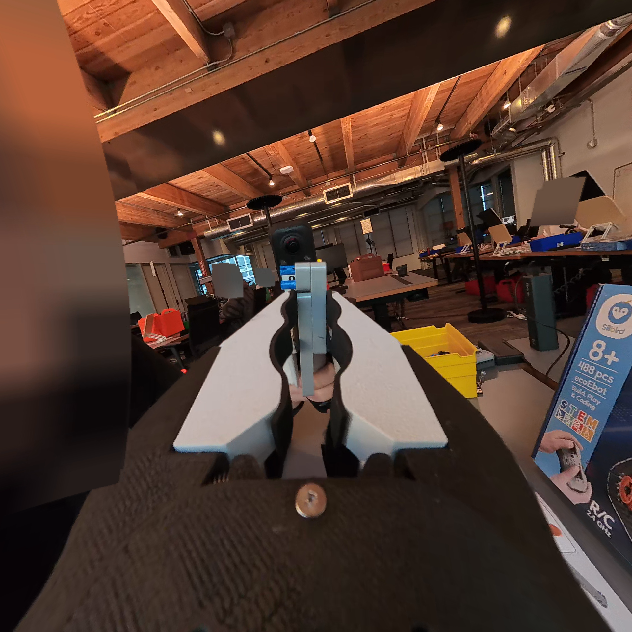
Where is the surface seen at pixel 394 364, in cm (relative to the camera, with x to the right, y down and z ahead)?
(2.5, 1.6, 8.6)

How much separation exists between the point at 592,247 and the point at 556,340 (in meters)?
1.756

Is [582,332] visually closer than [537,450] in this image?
Yes

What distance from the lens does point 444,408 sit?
0.236 ft

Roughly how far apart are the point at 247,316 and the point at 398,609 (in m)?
3.694

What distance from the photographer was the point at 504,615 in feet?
0.125

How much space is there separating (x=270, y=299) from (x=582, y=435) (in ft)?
14.925

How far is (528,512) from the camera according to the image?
5.2 cm

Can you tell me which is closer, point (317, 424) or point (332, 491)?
point (332, 491)

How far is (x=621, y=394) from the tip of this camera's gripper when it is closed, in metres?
0.309

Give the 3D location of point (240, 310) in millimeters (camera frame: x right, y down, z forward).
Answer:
(-1020, -73, 3582)

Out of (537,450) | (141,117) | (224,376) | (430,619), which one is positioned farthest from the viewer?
(141,117)

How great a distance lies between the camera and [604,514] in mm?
239

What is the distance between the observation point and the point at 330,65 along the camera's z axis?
8.133 feet

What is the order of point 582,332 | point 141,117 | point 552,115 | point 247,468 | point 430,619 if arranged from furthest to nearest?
point 552,115
point 141,117
point 582,332
point 247,468
point 430,619

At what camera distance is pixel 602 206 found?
6.095 ft

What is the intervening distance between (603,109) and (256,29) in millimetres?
5975

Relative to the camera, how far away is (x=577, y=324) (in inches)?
94.42

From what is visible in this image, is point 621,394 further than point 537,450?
No

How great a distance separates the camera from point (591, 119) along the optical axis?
190.83 inches

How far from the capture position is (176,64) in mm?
2689

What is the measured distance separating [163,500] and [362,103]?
3.241 metres

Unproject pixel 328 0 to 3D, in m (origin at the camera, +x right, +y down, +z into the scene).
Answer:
(0.107, -2.667, 2.239)

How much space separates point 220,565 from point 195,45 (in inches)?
137.36

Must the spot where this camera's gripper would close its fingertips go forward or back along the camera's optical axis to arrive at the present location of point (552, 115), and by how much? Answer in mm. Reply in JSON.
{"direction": "forward", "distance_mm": 4682}

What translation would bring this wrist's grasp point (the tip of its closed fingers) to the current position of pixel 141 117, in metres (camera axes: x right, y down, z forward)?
(-1.886, -2.127, 2.708)

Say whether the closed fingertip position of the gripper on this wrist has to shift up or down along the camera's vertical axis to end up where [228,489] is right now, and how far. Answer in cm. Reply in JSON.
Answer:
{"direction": "down", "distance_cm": 4.7}
